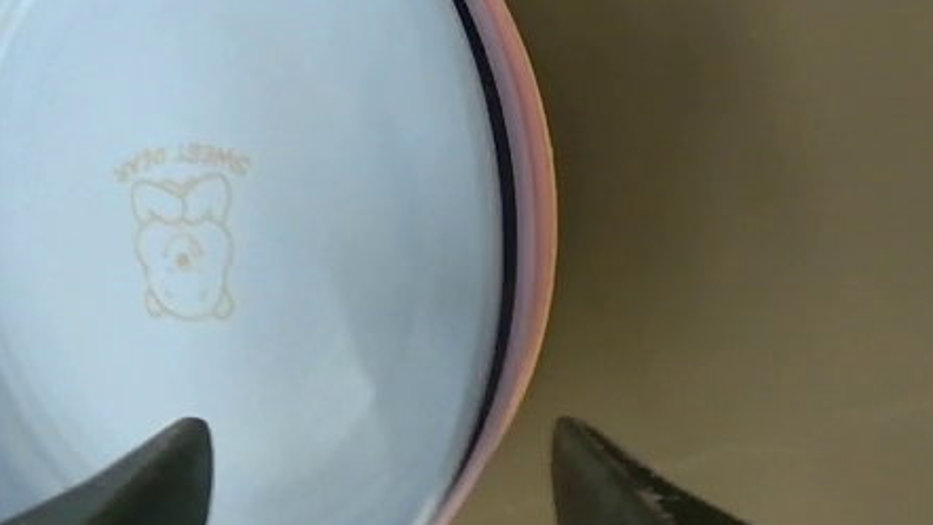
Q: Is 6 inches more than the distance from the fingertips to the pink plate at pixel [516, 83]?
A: Yes.
